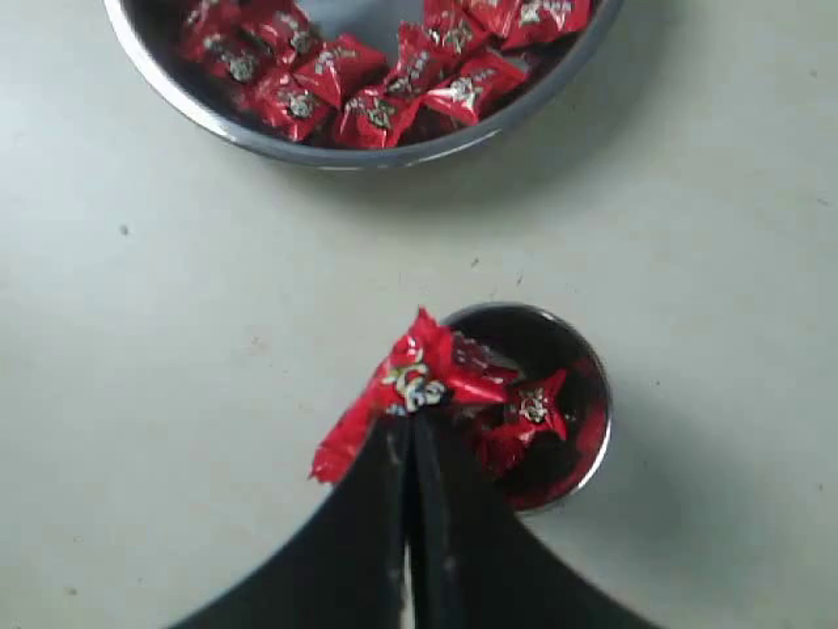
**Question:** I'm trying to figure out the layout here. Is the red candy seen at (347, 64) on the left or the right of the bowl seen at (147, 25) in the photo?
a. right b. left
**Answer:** a

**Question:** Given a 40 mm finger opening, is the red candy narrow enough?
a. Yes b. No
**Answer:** a

